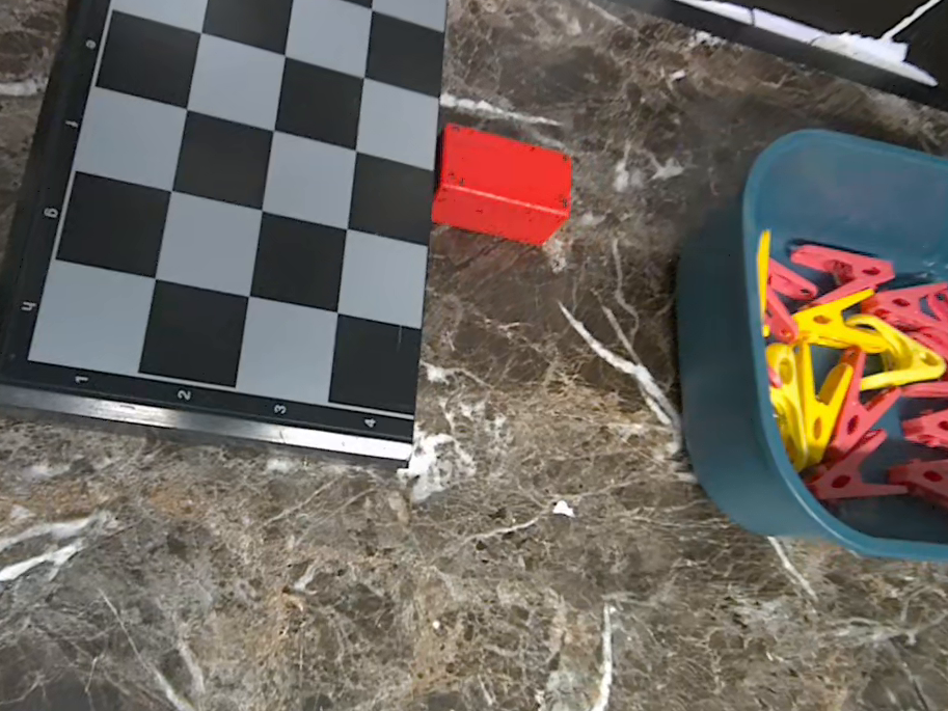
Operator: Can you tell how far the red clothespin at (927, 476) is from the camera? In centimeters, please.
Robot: Approximately 34.5 cm.
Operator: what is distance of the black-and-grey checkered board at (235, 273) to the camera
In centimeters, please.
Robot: It's about 24.8 cm away.
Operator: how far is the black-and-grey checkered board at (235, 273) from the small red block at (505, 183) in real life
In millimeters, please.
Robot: The distance is about 117 mm.
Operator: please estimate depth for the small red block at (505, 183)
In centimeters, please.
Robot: Maybe 29.0 cm.
